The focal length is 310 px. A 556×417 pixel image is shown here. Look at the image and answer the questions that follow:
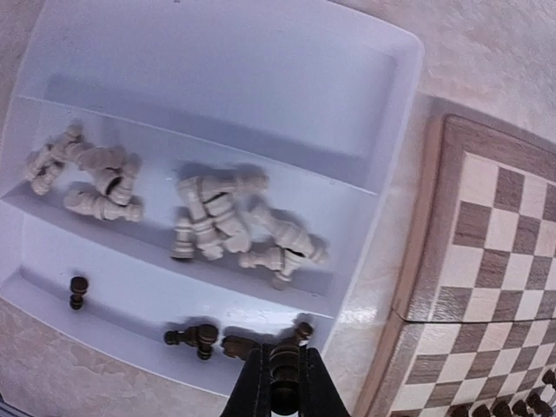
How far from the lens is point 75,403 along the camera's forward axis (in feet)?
0.75

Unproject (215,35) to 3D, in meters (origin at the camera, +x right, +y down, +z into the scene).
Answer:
(-0.044, -0.120, 0.186)

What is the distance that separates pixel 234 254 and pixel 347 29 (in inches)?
6.59

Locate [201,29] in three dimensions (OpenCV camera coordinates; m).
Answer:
(-0.054, -0.125, 0.185)

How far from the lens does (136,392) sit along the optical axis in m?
0.23

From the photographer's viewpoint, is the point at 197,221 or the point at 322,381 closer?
the point at 322,381

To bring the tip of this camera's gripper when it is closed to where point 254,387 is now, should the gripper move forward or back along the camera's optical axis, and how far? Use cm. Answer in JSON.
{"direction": "back", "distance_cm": 2.5}

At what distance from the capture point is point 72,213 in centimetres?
20.1

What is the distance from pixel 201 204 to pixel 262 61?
10.3 centimetres

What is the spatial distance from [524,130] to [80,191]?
0.36 meters

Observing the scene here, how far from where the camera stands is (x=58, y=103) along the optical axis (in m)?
0.19

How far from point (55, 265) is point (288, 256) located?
19.4cm

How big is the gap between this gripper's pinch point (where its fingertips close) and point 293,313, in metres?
0.12

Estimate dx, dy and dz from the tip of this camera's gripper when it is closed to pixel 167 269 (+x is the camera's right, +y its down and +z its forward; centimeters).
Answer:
(-7.1, -1.3, 8.8)

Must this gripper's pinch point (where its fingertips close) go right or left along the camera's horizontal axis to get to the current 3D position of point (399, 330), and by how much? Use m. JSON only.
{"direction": "right", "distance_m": 0.084}

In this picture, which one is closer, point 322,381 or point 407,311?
point 322,381

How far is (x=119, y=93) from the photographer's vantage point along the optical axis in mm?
189

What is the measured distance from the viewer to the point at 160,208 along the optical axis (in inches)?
7.90

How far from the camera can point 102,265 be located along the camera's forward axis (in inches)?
8.12

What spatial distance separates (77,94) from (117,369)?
0.766 ft

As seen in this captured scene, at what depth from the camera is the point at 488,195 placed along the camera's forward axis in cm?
18.1

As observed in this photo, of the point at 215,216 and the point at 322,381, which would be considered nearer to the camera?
the point at 322,381

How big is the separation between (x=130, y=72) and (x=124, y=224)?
0.11 meters

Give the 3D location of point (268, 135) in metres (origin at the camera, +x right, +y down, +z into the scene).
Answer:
(-0.007, -0.047, 0.196)

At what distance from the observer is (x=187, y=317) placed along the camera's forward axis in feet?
0.70
